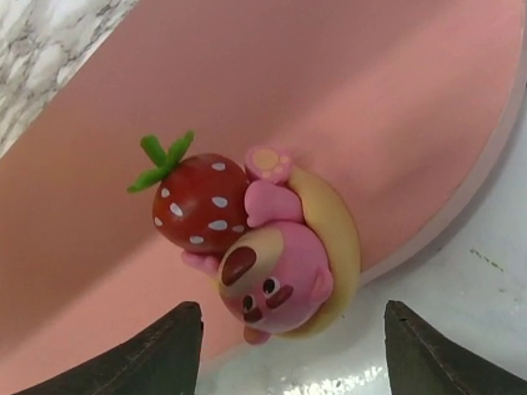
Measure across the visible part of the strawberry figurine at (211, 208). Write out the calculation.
Physical span ≈ 3.1 cm
Opposite edges: (155, 168), (245, 232)
Span in the image = √((245 − 155)² + (232 − 168)²) = 110 px
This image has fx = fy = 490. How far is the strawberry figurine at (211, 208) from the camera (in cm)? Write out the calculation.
Distance = focal length × physical span / span in the image = 490 × 3.1 / 110 = 13.8 cm
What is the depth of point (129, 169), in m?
0.23
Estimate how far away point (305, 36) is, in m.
0.19
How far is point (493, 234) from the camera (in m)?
0.17
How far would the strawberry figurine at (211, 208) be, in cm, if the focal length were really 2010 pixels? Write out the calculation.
Distance = focal length × physical span / span in the image = 2010 × 3.1 / 110 = 56.6 cm
